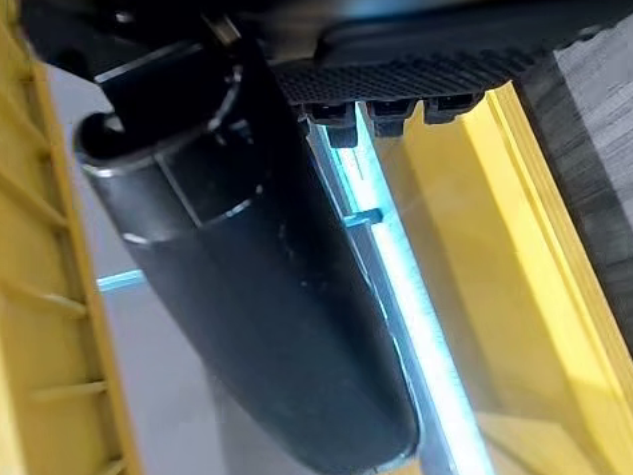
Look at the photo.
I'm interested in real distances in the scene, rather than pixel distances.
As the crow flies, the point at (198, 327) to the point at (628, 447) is 77.5 cm.
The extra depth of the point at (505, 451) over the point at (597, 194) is 12.0 cm.
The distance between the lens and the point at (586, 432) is 64.3 cm.
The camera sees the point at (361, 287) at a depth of 7.5 cm.
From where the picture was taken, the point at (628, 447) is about 57.5 cm away.
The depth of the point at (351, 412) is 7.9 cm.
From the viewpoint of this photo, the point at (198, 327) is 7.0 cm away.
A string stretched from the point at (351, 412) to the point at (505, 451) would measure 101.2 cm.
